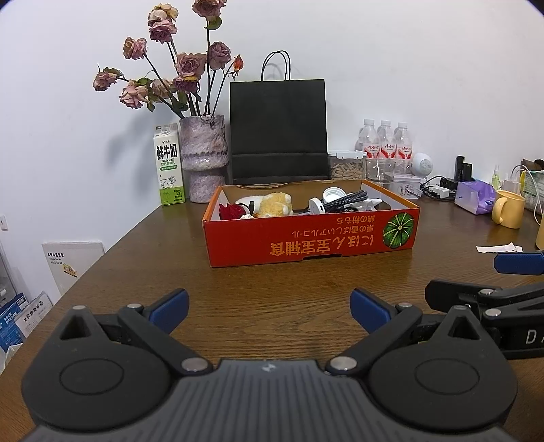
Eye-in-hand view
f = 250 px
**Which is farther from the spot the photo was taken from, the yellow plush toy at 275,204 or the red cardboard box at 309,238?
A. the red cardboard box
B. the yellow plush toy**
B.

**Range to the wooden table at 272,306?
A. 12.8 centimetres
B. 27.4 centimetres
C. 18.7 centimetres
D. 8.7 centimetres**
B.

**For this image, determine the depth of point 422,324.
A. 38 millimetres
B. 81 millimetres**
B.

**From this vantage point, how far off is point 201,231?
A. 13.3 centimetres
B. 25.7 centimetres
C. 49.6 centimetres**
C.

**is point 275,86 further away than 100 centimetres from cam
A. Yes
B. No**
B.

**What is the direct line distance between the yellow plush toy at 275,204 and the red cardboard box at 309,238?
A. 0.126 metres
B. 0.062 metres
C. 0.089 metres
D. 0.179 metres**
A.

